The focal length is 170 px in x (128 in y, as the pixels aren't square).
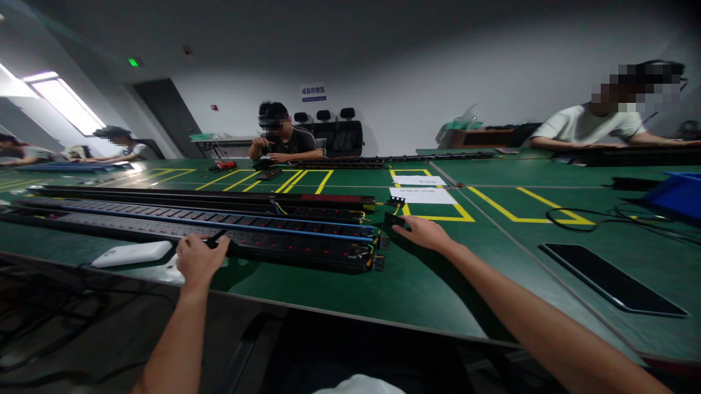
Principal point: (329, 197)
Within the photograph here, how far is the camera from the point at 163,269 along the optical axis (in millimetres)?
423

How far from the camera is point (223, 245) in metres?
0.403

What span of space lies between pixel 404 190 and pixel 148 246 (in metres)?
0.870

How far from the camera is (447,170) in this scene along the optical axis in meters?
0.904

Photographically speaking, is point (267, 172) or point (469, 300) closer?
point (469, 300)

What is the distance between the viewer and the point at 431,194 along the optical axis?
669 mm

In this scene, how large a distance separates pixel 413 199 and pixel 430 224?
0.254 m

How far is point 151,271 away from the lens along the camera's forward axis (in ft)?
1.401

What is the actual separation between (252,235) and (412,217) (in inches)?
16.45

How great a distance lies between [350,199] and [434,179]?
48.8 centimetres

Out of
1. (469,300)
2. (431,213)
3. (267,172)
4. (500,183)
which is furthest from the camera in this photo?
(267,172)

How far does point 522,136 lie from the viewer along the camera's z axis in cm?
168.1

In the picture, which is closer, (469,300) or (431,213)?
(469,300)

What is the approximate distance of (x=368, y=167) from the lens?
1006 millimetres

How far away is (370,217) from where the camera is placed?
542 mm

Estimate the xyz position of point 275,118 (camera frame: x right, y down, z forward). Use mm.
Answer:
(-344, -676, 1098)

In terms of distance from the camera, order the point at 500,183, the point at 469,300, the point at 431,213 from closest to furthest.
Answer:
the point at 469,300
the point at 431,213
the point at 500,183

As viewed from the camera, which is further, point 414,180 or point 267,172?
point 267,172

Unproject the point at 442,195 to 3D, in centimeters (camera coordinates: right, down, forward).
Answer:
(43.5, -0.9, 65.3)

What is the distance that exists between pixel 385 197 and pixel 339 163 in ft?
1.659

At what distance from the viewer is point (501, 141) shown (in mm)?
1755

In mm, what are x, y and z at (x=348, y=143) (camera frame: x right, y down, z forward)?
(313, -1127, 2695)

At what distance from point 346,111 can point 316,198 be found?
8.727 feet
